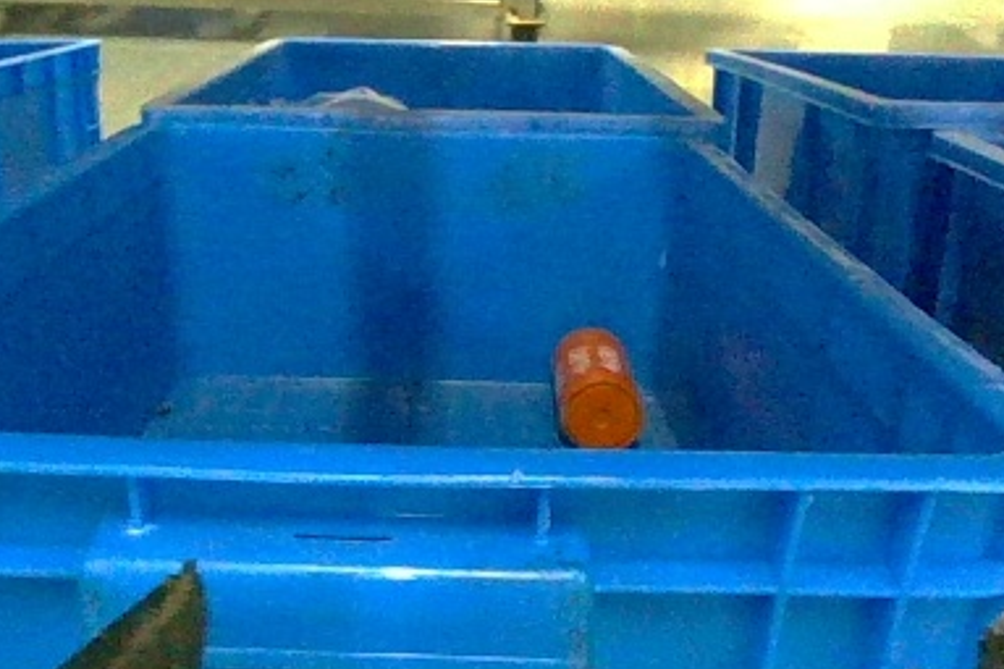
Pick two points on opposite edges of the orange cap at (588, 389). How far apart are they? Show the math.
Actual size: about 4.3 cm
Edge pixels: (555, 392), (636, 385)
Size in the image = sqrt((636 - 555)^2 + (392 - 385)^2) = 81 px
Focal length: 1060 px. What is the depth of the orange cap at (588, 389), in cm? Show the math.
Distance = focal length * actual size / size in the image = 1060 * 4.3 / 81 = 56.3 cm
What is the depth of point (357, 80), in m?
1.008
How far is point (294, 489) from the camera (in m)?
0.212
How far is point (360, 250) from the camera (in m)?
0.616
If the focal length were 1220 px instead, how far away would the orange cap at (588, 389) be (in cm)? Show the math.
Distance = focal length * actual size / size in the image = 1220 * 4.3 / 81 = 64.8 cm
